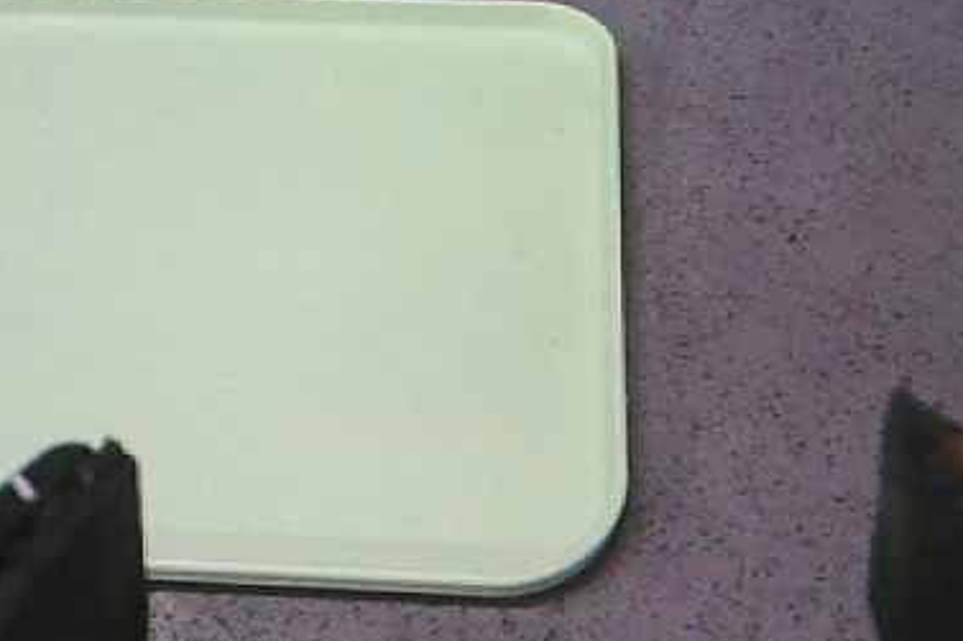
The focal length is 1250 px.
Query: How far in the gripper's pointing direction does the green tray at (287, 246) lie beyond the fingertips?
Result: 28.6 cm ahead.
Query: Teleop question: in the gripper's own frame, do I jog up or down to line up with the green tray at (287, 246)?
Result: It's down.
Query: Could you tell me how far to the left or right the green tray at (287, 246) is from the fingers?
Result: About 6.8 cm to the left.
